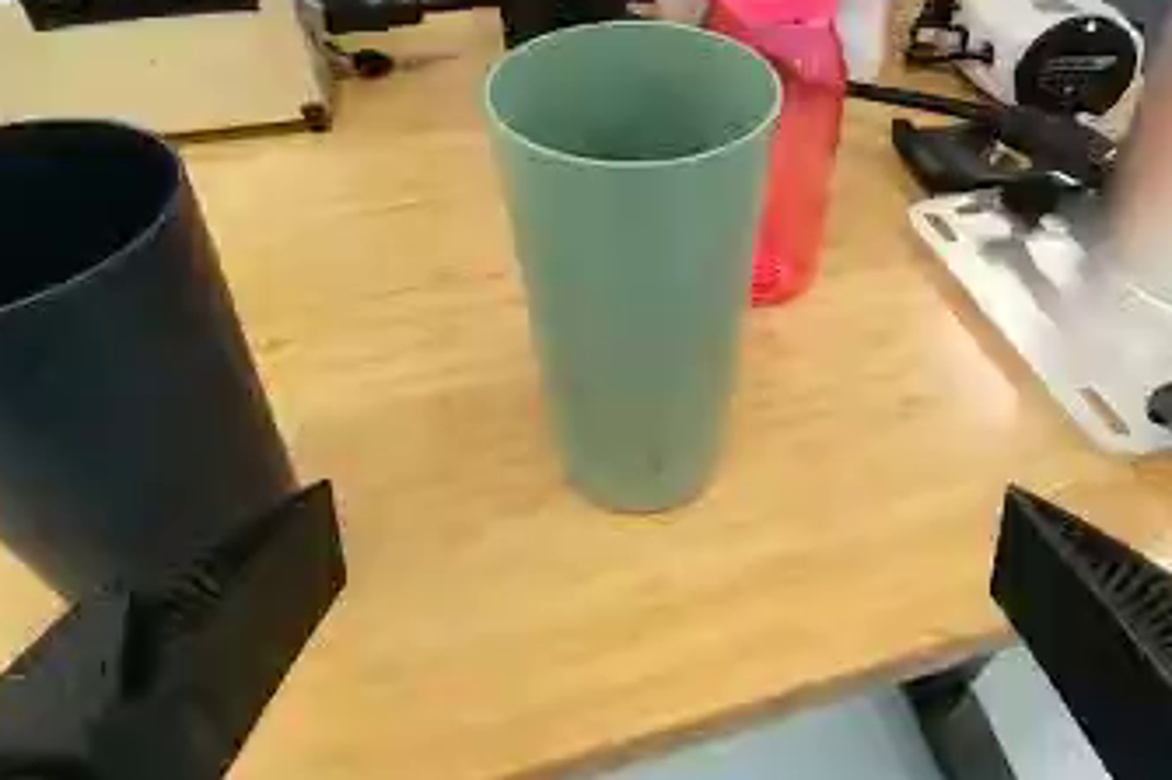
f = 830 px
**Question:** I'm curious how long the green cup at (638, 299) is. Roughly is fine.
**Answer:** Roughly 7 in at its longest.

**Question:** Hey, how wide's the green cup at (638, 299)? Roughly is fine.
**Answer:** Around 3 in across.

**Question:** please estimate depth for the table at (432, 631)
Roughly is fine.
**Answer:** Around 12 in.

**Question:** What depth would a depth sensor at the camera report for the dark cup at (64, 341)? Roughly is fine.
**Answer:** Approximately 7 in.

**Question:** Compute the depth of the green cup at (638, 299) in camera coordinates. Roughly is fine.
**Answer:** Estimated at 10 in.

